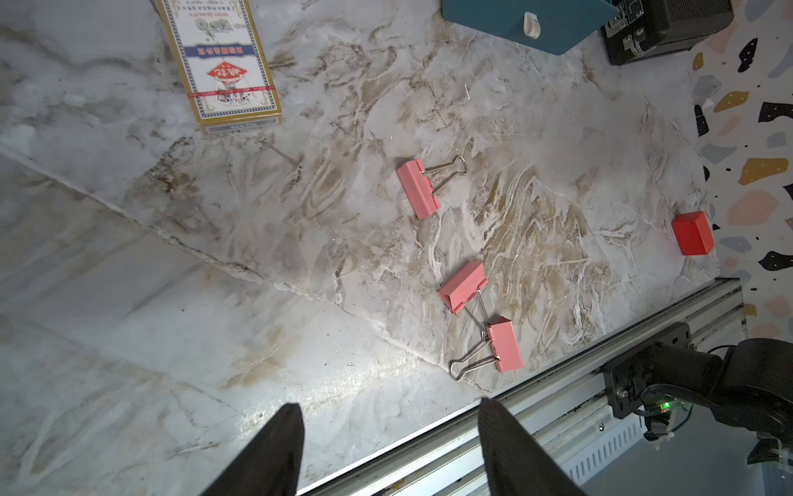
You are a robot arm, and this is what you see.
Where would the pink binder clip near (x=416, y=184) be in the camera's coordinate system (x right, y down, z forward)? Give x, y, z in millimeters.
(23, -63, 256)
Relative to the camera, where is the small white tab handle? Axes are x right, y down, z forward; units are millimeters.
(146, -236, 294)
Identify the dark blue label and give its position relative to the camera as x, y, z in millimeters, using the axes x right, y down, z forward.
(-134, -136, 195)
